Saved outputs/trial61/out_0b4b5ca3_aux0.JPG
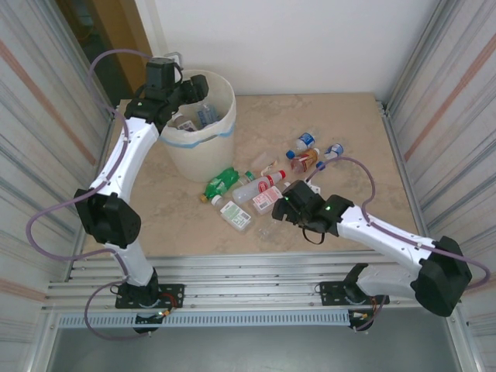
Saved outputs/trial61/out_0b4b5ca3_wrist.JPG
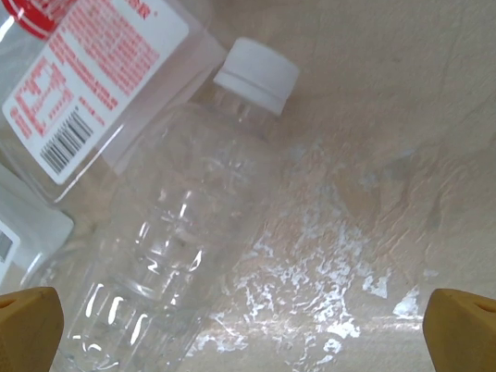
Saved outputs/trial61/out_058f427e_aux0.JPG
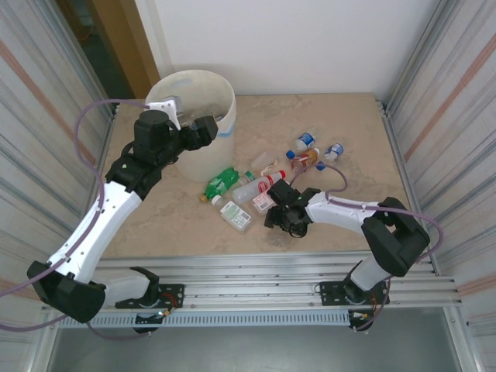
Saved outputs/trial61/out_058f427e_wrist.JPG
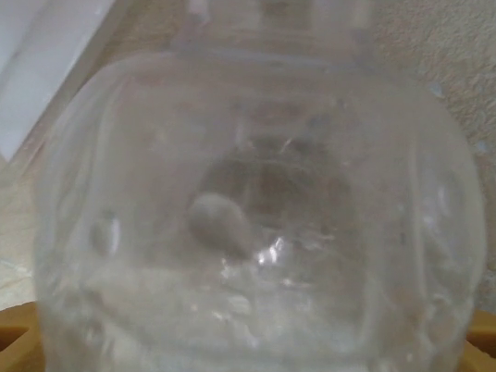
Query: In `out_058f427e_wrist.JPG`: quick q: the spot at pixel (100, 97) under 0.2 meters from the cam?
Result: Yes.
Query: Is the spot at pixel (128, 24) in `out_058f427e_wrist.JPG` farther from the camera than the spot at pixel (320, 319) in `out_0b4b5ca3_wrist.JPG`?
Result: No.
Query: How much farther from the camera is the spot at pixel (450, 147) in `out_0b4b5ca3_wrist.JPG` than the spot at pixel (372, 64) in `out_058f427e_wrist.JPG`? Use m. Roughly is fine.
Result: 0.08 meters.
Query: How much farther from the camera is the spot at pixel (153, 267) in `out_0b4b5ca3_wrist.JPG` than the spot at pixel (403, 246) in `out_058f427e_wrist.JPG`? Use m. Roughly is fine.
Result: 0.08 meters.
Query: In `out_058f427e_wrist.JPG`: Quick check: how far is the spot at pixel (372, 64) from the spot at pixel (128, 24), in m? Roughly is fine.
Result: Roughly 0.06 meters.
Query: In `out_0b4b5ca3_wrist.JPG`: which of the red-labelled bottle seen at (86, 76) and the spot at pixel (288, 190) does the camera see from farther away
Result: The spot at pixel (288, 190).
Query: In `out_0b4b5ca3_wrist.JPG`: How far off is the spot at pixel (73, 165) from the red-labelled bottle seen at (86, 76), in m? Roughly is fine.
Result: Roughly 0.04 meters.
